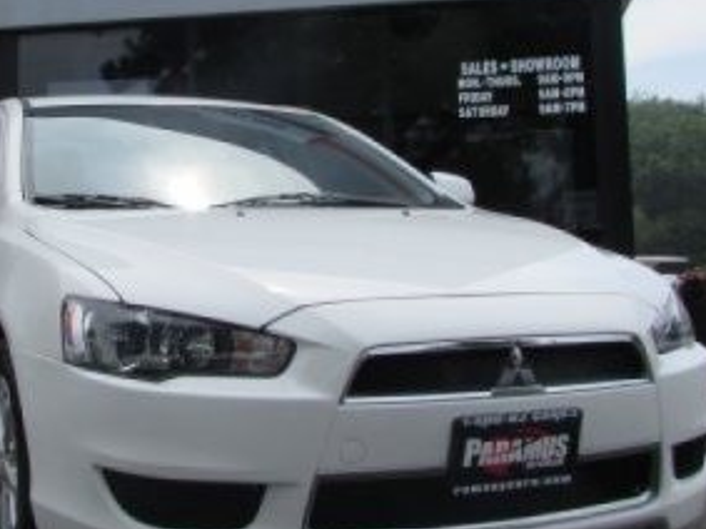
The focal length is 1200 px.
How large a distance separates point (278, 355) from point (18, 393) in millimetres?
862

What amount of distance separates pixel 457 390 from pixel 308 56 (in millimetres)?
8029

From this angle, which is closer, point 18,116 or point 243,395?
point 243,395

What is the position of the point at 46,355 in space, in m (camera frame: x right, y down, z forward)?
(-0.84, 0.25, 3.23)

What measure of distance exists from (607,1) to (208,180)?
22.3 feet

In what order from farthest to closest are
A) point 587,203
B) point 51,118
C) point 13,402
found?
point 587,203 → point 51,118 → point 13,402

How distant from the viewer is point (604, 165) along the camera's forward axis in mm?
10203

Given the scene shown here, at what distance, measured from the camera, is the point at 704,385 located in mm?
3641

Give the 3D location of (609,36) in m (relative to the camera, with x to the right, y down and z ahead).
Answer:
(2.12, -1.91, 10.18)

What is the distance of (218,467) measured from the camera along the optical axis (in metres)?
2.93

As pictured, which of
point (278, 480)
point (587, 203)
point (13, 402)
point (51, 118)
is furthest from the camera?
point (587, 203)

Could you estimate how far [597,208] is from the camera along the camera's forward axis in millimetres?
10304

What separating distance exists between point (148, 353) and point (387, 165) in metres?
2.02

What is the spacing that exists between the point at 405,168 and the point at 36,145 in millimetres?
1471

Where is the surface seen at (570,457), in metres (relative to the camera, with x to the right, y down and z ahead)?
(0.54, 0.48, 3.21)

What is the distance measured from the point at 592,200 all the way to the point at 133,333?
7752mm

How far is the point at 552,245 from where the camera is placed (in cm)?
389

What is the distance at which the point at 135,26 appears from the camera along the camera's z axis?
1099 cm

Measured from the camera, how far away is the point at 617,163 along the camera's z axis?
1019cm

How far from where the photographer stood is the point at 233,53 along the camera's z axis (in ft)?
35.6

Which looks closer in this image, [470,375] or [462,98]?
[470,375]

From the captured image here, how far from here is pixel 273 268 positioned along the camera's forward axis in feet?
10.6

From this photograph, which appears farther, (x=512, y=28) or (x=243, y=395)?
(x=512, y=28)
